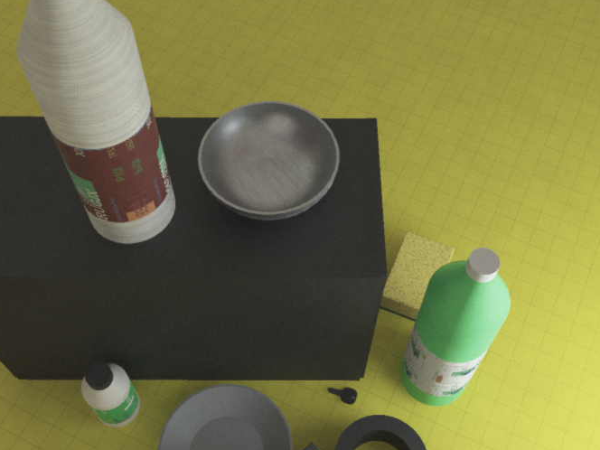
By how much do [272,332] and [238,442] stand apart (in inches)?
7.16

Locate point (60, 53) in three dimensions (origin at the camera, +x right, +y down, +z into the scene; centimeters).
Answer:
(-17.1, -12.3, 53.1)

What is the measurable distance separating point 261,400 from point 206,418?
2.91 inches

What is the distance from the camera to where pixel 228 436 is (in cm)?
92.9

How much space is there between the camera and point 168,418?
921 mm

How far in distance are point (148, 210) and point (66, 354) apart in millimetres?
290

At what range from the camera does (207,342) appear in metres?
0.861

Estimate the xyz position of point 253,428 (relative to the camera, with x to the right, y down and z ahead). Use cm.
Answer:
(-5.9, 25.8, 93.5)

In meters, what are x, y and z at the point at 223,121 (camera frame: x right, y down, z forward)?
(-0.080, -0.108, 0.771)

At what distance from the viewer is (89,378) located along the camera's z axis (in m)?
0.851

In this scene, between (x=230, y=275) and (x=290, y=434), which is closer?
(x=230, y=275)

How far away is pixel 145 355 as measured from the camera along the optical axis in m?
0.898

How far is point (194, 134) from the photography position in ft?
2.670

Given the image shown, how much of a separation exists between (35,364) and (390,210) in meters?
0.540

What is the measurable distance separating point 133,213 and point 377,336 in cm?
43.6

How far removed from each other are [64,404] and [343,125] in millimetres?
509

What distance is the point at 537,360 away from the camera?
0.989 meters

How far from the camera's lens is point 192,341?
0.859 m

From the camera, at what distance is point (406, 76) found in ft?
4.112

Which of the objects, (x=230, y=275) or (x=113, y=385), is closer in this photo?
(x=230, y=275)
